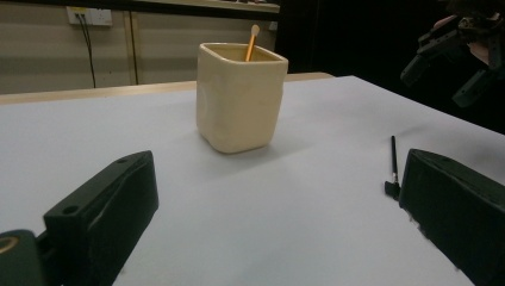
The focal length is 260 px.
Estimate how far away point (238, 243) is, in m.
0.201
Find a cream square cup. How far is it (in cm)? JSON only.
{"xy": [238, 85], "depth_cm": 25.3}
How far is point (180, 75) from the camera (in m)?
1.576
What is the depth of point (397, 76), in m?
1.102
